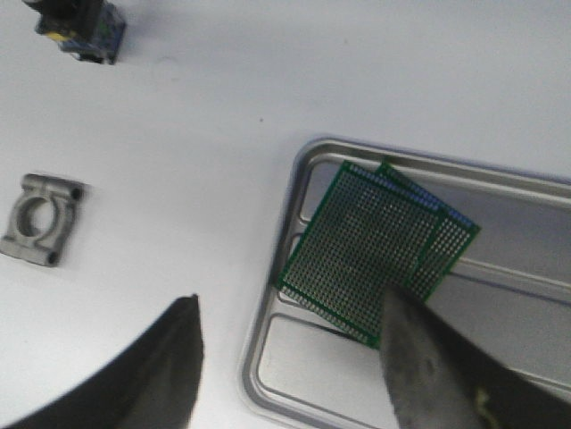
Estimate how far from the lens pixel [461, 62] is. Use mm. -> 234 millimeters.
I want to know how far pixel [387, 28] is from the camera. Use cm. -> 24.6 centimeters.
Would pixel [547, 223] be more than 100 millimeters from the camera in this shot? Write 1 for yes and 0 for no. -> 1
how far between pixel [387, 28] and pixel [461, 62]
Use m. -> 0.045 meters.
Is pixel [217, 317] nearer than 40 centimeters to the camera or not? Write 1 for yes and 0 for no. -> 1
